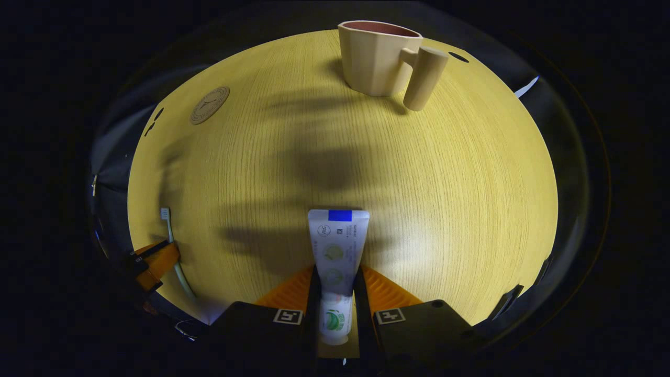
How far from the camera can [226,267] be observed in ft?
0.489

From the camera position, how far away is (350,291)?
4.53 inches

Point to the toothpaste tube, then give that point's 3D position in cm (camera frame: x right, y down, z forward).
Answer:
(337, 245), at (0.1, 3.9, 10.5)

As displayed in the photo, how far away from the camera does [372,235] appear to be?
0.459 feet

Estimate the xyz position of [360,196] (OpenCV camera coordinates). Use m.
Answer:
(0.021, 0.003, 0.146)

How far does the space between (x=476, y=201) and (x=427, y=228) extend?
0.227 feet

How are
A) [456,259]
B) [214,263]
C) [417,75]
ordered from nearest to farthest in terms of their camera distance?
[417,75] → [456,259] → [214,263]

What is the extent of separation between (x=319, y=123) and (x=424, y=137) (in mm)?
110

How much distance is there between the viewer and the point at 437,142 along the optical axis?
5.70 inches

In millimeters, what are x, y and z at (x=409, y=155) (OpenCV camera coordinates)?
(69, -40, 146)

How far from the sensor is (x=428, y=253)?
0.131 m

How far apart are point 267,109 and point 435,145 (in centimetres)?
19.8

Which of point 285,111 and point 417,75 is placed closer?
point 417,75

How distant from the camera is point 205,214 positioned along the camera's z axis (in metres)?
0.161

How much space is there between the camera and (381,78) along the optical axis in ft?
0.422

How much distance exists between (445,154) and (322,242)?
5.89 inches

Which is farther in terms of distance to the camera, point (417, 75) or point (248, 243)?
point (248, 243)

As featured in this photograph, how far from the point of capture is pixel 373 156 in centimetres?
15.0
